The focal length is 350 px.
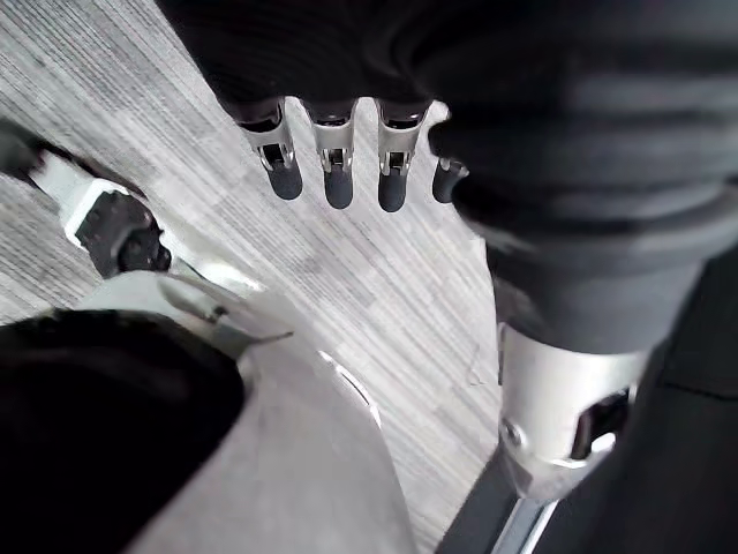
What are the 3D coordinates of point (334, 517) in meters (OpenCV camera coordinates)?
(-0.012, 0.062, 0.095)

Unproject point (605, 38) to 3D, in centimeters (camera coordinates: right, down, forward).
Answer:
(2.7, -3.0, 4.2)

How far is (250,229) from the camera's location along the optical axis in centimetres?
60.4

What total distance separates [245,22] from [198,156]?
0.577 meters

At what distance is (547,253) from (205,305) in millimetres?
129

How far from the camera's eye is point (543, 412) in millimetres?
85

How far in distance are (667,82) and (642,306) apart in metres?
0.038

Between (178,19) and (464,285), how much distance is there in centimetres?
79.5

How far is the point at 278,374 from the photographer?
12.6cm

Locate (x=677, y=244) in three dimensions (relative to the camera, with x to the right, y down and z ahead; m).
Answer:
(0.047, -0.007, 0.056)

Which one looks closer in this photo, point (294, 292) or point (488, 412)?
point (294, 292)

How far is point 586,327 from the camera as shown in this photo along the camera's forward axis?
6.9cm

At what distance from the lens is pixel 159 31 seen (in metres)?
0.515

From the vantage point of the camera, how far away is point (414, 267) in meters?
0.757

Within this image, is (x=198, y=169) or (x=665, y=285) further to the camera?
(x=198, y=169)

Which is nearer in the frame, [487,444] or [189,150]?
[189,150]

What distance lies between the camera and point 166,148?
0.540 m

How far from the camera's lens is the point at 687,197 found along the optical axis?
0.053 m

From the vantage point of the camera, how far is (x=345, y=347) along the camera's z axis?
69.9cm

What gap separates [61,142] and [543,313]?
0.661 m

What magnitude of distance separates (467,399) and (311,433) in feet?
2.710

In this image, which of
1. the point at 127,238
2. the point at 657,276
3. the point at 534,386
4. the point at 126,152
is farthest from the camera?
the point at 126,152

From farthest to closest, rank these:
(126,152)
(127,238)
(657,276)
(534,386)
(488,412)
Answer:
(488,412)
(126,152)
(127,238)
(534,386)
(657,276)
